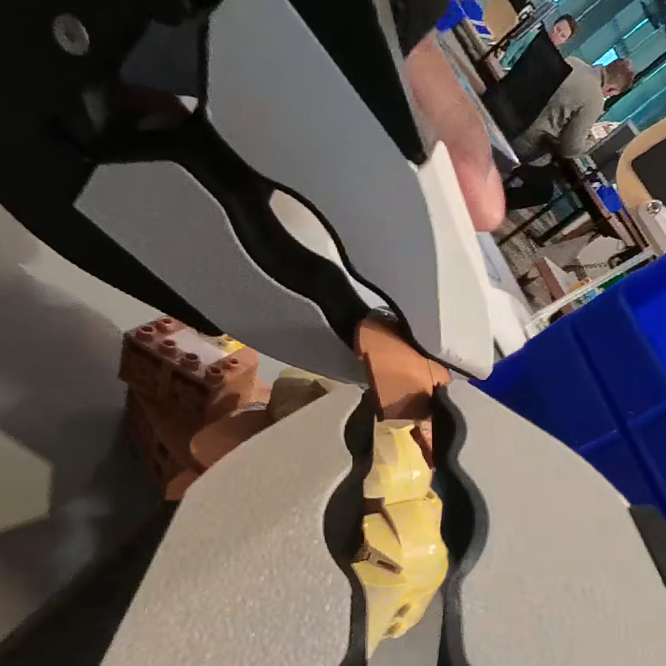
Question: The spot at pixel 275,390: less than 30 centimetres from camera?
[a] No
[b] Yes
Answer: b

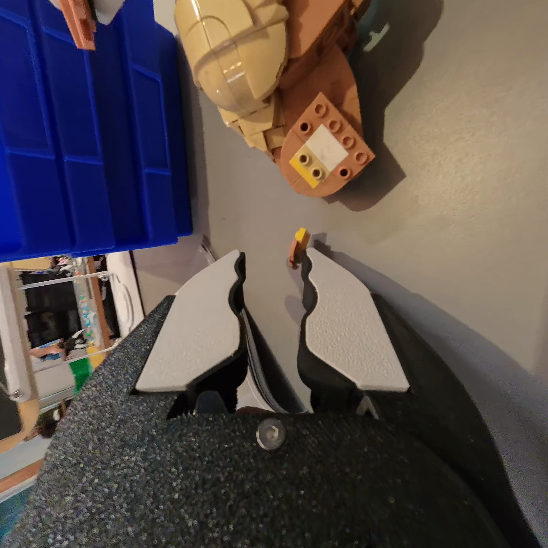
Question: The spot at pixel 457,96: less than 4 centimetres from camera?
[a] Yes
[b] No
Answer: b

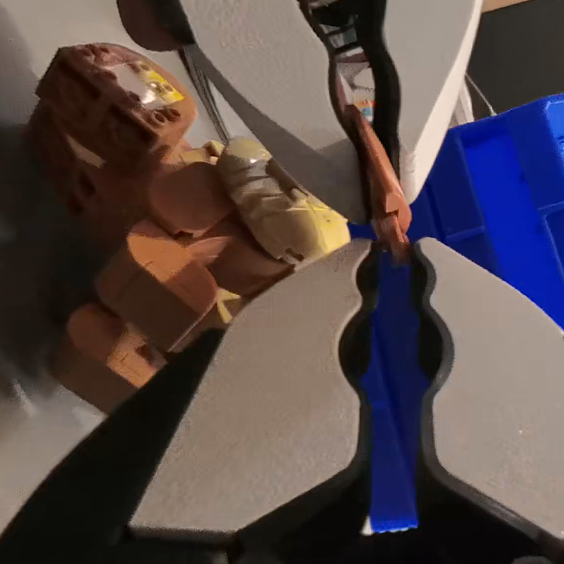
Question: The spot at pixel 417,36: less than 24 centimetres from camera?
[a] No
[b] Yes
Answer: b

